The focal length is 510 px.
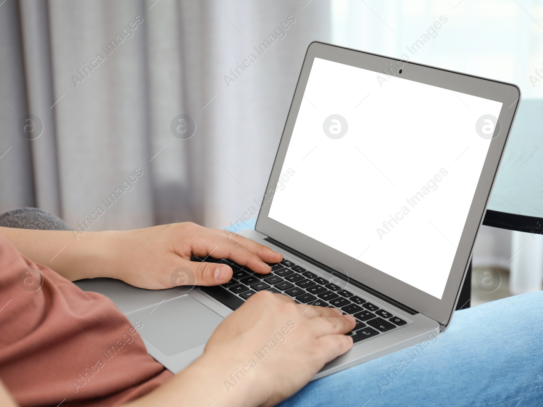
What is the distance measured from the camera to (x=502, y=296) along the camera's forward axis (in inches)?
69.0

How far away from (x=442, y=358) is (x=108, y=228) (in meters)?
1.72

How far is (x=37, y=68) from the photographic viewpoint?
6.15 feet

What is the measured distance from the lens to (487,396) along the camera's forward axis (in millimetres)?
488

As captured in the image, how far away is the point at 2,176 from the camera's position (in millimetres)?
1991

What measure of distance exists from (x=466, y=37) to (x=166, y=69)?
3.38ft

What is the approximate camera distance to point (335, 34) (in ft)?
5.72

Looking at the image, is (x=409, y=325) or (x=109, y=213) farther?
(x=109, y=213)

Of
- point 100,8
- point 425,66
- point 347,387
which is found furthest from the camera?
point 100,8

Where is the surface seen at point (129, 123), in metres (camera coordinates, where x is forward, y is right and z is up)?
(1.93, -0.54, 0.30)

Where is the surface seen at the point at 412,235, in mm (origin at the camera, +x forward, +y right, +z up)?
(592, 161, -37)

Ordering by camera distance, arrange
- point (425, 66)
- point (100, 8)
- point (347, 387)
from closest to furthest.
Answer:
point (347, 387), point (425, 66), point (100, 8)

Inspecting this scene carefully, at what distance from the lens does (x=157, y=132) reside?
1.96 m

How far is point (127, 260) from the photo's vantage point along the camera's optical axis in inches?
26.5

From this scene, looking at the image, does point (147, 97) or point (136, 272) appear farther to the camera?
point (147, 97)

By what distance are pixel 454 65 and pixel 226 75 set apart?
0.77 m

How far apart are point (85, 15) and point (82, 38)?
81 millimetres

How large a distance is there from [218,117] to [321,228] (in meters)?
1.26

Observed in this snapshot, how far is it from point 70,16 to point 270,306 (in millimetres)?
1682

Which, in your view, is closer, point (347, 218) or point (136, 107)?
point (347, 218)

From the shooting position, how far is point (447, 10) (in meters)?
1.59

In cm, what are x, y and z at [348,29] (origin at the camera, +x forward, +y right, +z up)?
(172, 26, 58)

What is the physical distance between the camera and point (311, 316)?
20.5 inches
